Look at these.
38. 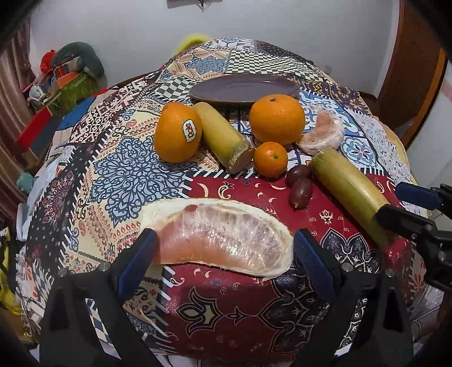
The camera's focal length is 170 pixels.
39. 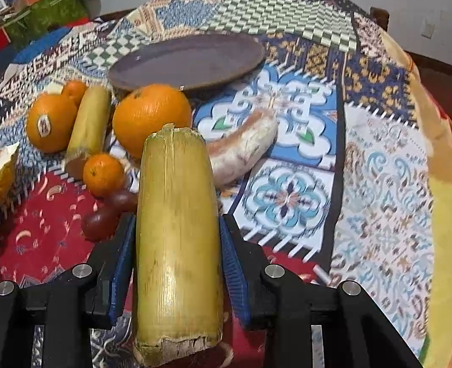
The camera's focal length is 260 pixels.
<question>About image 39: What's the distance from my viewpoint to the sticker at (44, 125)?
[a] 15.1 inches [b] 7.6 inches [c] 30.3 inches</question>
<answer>b</answer>
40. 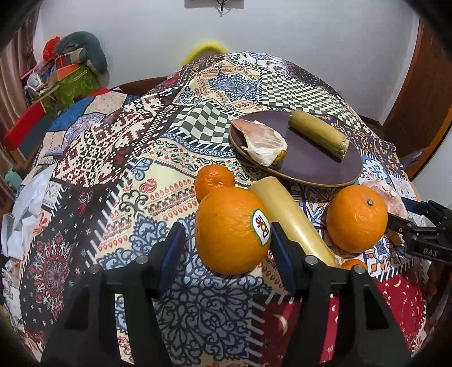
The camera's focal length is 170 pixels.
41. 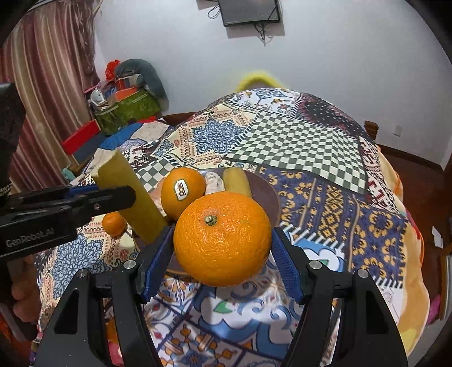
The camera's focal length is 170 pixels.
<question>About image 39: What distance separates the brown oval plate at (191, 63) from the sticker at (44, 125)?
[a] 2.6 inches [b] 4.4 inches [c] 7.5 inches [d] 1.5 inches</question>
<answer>c</answer>
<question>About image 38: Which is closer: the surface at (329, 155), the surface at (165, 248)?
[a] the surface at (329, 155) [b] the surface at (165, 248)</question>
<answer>b</answer>
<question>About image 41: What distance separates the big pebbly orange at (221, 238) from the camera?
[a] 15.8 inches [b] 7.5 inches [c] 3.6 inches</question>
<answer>c</answer>
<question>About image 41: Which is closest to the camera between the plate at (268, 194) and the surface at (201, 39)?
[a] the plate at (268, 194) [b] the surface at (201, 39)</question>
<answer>a</answer>
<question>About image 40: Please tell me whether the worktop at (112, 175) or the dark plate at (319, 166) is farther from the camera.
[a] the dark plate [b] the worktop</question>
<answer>a</answer>
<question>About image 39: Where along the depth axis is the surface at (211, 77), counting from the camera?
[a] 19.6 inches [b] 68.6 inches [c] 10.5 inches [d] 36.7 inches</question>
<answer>c</answer>
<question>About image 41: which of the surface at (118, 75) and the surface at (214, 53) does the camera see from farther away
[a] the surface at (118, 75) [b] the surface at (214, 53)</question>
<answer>a</answer>
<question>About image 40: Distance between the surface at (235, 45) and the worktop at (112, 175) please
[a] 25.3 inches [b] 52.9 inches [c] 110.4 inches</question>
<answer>b</answer>
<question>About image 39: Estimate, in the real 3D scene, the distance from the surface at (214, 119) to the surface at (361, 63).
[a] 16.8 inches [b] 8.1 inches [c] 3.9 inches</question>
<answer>b</answer>
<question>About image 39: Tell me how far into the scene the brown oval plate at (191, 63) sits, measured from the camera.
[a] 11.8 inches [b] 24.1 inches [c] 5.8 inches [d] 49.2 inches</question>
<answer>a</answer>
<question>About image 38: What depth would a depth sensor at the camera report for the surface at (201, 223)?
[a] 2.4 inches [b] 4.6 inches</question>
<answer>b</answer>
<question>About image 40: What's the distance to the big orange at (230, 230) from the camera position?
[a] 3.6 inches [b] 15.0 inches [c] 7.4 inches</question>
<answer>a</answer>
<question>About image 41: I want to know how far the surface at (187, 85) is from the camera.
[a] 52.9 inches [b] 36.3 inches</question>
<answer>a</answer>
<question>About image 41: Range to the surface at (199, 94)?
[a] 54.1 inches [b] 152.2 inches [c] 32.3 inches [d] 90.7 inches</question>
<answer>a</answer>
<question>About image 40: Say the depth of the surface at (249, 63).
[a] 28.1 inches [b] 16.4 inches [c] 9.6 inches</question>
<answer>b</answer>
